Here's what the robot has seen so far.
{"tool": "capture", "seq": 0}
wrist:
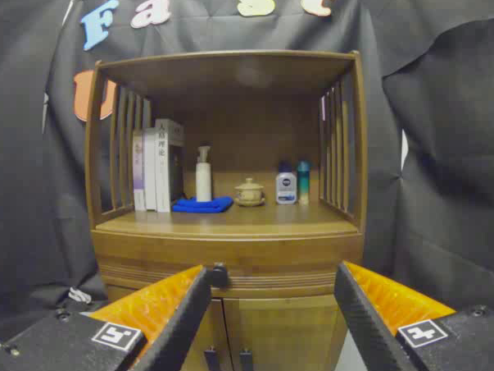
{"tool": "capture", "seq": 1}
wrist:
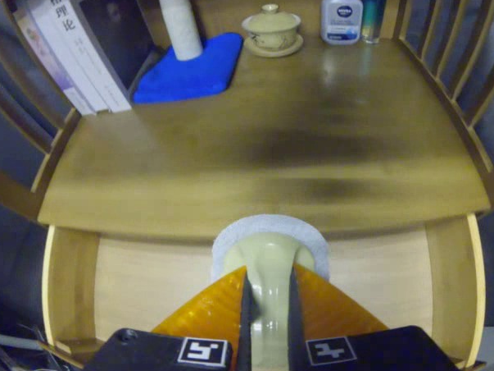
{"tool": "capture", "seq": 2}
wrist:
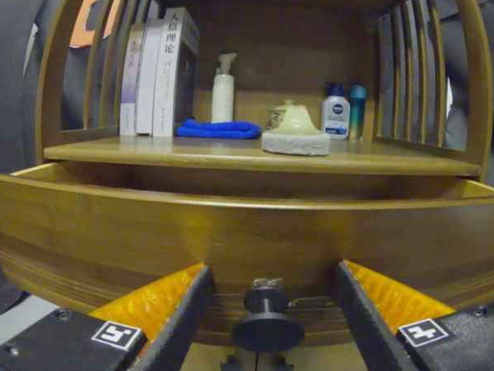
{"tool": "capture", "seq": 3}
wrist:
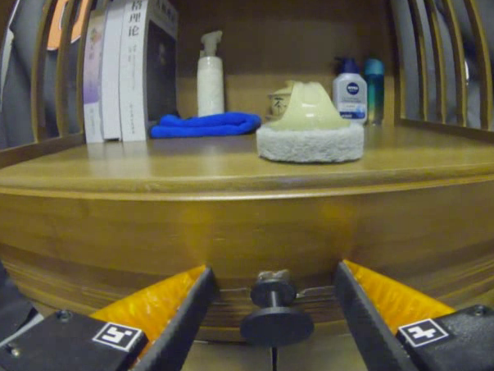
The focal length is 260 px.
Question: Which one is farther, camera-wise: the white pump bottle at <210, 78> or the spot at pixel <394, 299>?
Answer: The white pump bottle at <210, 78>.

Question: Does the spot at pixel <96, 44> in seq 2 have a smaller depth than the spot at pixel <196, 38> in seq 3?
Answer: Yep.

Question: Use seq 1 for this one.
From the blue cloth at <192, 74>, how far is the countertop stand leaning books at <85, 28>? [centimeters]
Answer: 16.9 cm.

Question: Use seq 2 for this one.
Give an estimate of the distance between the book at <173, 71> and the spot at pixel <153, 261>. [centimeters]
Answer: 36.3 cm.

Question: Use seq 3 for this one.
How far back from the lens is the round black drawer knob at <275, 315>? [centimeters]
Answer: 11.2 cm.

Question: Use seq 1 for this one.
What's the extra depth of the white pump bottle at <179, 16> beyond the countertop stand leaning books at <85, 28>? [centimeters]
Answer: 9.1 cm.

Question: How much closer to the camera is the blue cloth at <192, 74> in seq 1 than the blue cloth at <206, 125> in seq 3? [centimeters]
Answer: 8.4 cm.

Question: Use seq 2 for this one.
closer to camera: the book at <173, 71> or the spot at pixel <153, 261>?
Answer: The spot at pixel <153, 261>.

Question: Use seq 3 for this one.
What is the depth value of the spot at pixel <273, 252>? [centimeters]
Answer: 14.4 cm.

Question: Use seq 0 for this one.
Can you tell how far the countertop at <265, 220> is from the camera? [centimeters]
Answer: 61.4 cm.

